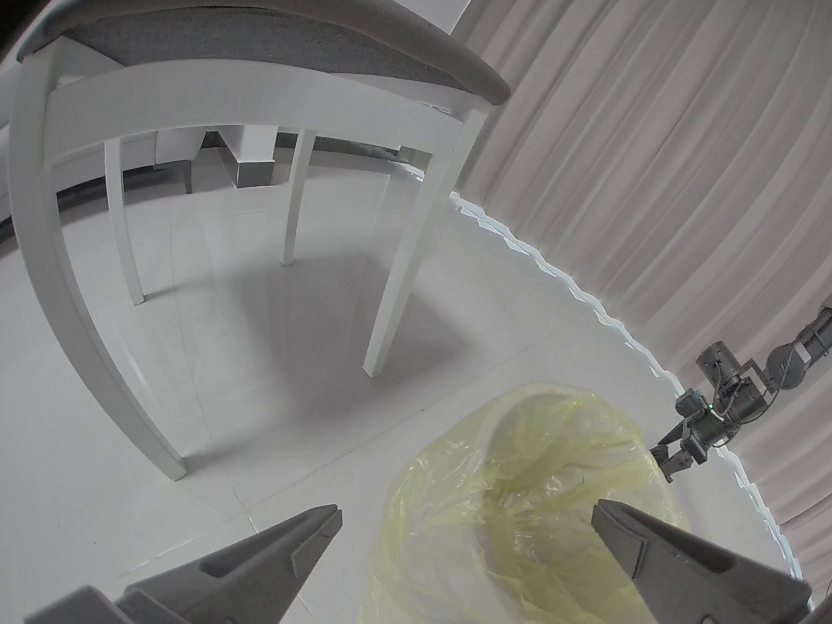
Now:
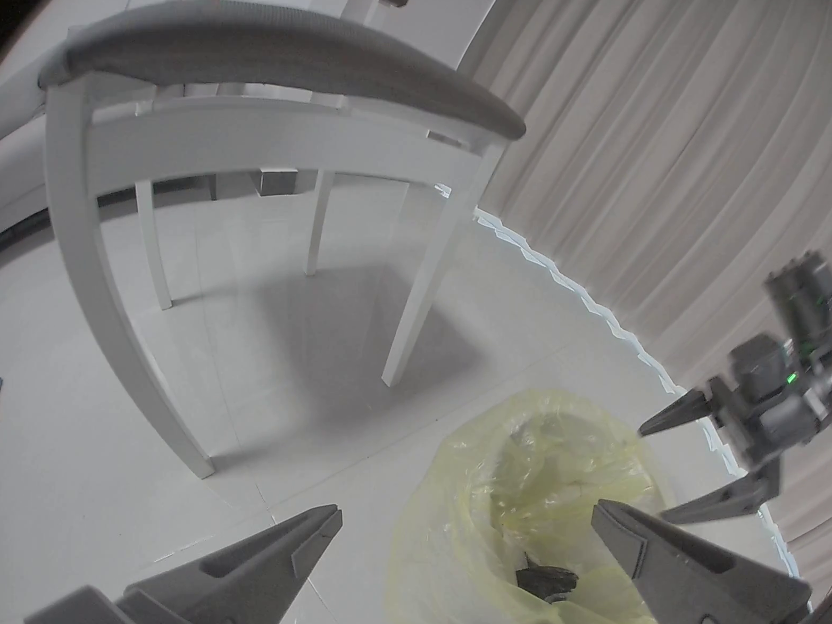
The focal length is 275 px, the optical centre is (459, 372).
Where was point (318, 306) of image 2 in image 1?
[295, 296]
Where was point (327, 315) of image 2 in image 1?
[305, 305]
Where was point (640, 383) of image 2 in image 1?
[628, 368]
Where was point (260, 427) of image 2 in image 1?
[236, 423]
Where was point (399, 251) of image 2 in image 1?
[380, 240]
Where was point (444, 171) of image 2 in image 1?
[424, 137]
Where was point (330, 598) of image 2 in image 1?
[316, 604]
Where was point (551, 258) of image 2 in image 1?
[536, 247]
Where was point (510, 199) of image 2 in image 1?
[493, 186]
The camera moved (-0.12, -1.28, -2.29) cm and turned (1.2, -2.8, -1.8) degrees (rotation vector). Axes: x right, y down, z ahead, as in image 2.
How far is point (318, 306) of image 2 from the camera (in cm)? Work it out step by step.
In image 1: (295, 296)
Lens distortion: too large to triangulate
Estimated depth ~ 55.0 cm
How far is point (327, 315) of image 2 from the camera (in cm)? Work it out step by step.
In image 1: (305, 305)
Lens distortion: too large to triangulate
Estimated depth ~ 54.5 cm
